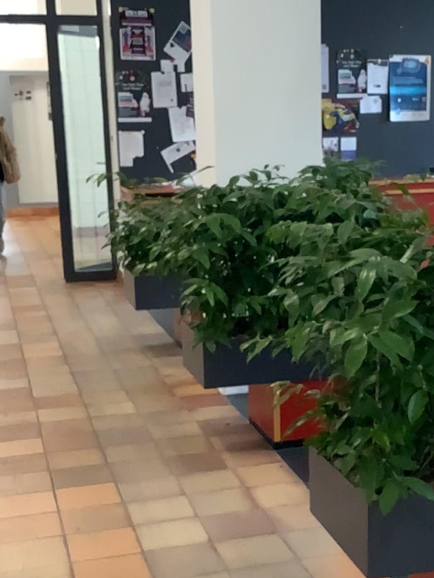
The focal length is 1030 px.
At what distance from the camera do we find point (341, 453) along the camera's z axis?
2658 mm

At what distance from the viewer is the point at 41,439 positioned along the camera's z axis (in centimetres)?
479

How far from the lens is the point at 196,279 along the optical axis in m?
4.65

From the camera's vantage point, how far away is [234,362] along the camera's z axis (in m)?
4.74

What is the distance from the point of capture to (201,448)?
15.2 feet

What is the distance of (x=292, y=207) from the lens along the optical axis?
312cm

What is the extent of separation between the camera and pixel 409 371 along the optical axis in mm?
2533

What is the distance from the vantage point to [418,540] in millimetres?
2633
